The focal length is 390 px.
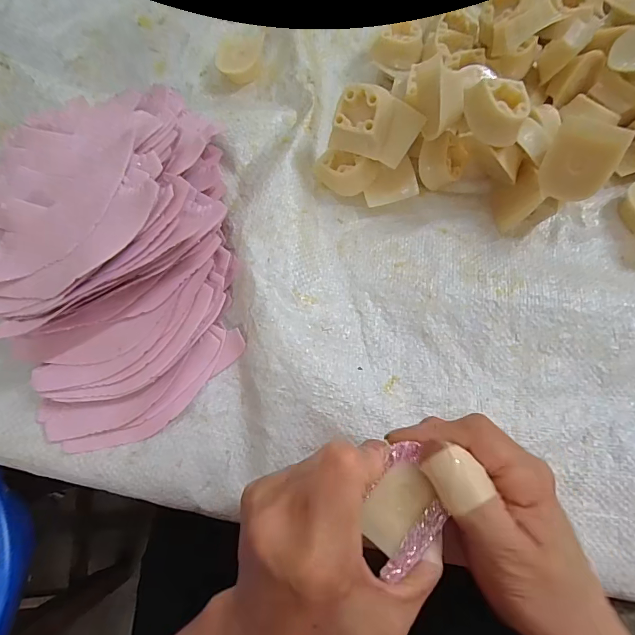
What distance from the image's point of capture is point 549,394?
0.845ft

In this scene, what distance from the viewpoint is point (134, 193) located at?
8.68 inches

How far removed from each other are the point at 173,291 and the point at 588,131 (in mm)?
273

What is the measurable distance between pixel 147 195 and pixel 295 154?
0.399ft

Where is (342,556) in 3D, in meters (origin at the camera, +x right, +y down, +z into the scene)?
(0.009, 0.086, 0.142)

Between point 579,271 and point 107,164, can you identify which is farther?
point 579,271

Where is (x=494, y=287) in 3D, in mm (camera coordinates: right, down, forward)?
(123, -21, 274)

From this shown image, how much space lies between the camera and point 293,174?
28.9cm

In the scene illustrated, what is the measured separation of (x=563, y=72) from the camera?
0.984 feet

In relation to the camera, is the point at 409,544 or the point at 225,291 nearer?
the point at 409,544

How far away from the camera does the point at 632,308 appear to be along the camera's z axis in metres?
0.267

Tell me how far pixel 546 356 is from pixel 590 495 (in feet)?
0.283

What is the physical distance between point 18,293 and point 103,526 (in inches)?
27.96

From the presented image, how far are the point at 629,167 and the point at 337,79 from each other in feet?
0.801

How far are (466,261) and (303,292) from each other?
12.0cm

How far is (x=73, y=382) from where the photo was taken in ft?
0.795

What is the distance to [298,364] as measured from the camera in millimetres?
248

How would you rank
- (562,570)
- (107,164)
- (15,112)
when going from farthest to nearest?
(15,112)
(107,164)
(562,570)

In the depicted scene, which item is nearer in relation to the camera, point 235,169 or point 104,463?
point 104,463

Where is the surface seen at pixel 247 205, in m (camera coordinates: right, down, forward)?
(-0.049, -0.079, 0.280)

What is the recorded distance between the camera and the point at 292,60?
32.3 centimetres

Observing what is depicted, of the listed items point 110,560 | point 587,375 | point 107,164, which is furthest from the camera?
point 110,560

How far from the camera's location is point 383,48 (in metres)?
0.323
